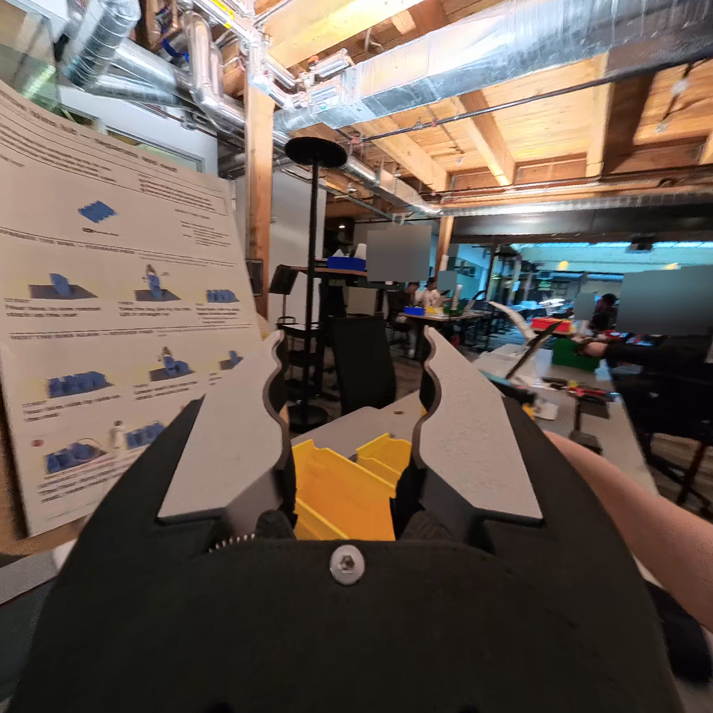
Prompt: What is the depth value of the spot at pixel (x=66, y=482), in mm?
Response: 295 mm

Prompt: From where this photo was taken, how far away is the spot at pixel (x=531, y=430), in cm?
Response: 8.0 cm

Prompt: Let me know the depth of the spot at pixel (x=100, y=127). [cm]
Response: 283.3 cm

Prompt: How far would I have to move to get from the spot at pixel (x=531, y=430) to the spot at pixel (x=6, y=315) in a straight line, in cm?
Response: 42.8 cm

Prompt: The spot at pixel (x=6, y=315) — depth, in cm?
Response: 27.9 cm

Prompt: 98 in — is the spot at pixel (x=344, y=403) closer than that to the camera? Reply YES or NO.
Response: YES

